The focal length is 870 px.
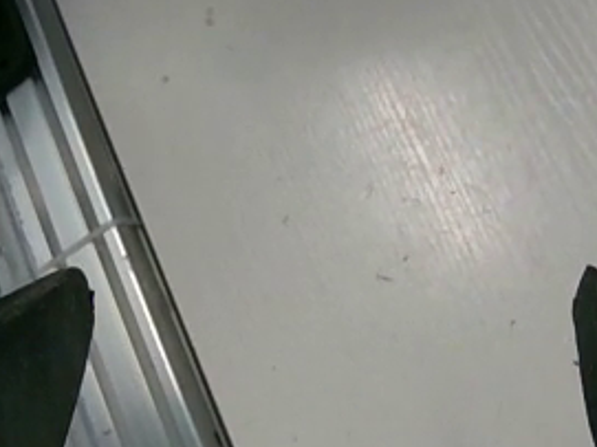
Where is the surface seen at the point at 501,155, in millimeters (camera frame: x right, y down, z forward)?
(88, -30, 372)

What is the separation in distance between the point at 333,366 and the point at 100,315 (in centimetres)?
13.9

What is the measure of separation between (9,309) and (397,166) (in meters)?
0.29

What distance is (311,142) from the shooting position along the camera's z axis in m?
0.42

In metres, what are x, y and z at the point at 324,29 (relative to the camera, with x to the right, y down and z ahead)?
(0.013, -0.094, 0.416)

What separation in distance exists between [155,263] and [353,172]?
13.2cm

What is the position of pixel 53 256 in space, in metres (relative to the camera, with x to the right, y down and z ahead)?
(-0.134, 0.018, 0.489)

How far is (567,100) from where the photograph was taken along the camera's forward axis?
14.11 inches

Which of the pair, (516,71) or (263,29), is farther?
(263,29)

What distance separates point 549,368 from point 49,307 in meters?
0.27

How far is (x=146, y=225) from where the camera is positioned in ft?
1.52

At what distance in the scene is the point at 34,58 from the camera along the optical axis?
0.50 m

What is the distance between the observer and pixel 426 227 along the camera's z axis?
1.271ft

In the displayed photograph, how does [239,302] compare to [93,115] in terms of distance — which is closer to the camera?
[239,302]

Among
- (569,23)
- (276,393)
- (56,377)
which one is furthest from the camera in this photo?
(276,393)

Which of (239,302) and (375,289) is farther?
(239,302)

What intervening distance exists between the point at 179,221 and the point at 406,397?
0.15 metres

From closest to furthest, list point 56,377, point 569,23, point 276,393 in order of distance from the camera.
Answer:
1. point 56,377
2. point 569,23
3. point 276,393

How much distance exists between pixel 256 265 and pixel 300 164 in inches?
2.15

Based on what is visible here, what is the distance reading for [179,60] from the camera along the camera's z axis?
0.46m

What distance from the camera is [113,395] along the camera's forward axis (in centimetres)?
46.6

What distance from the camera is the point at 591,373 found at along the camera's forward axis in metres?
0.14

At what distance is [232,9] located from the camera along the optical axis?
0.44 meters
